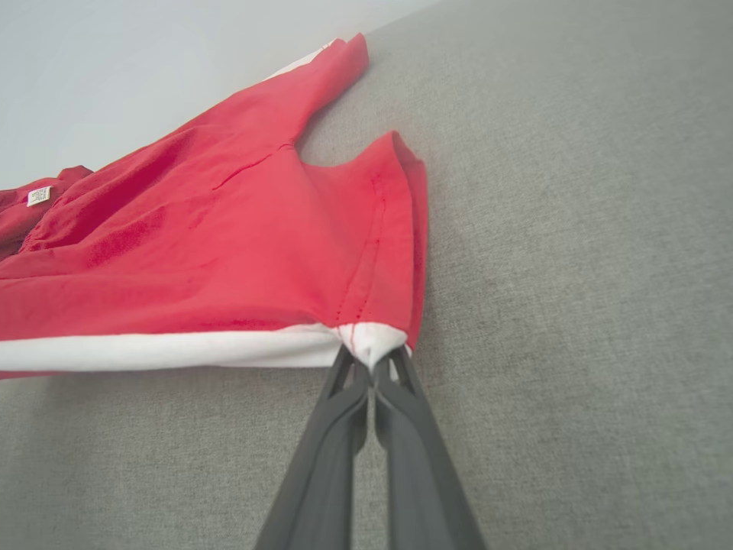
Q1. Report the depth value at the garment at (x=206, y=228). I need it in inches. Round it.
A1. ~9 inches.

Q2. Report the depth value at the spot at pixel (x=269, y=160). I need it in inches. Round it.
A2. ~10 inches.

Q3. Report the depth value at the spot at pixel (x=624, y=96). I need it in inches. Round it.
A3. ~7 inches.

